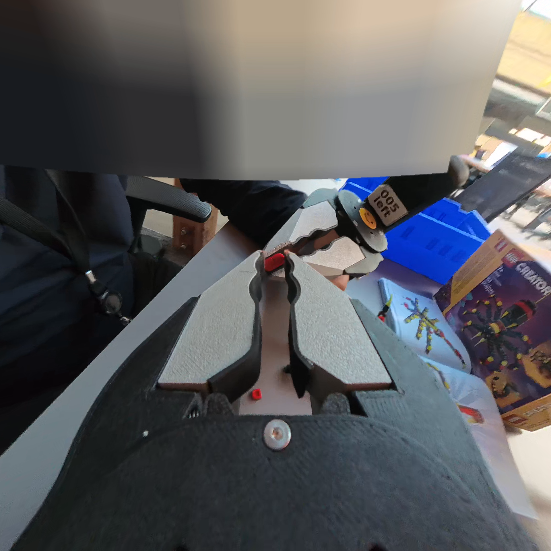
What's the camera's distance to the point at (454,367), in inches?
11.5 inches.

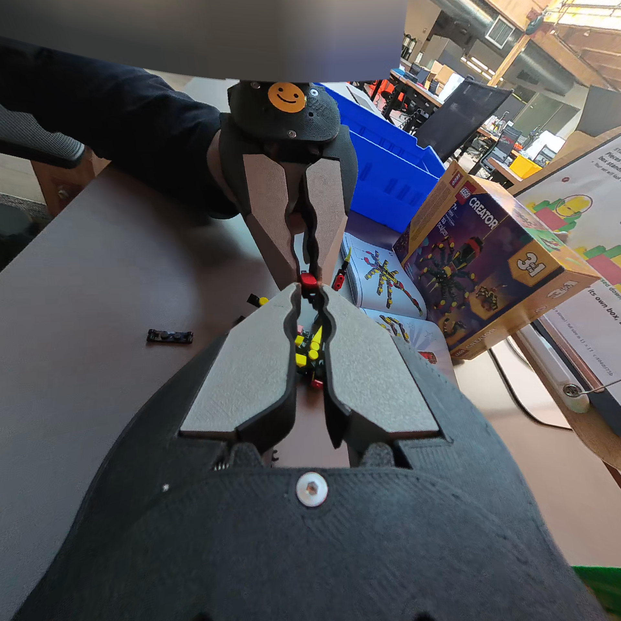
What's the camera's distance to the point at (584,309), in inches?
10.2 inches.

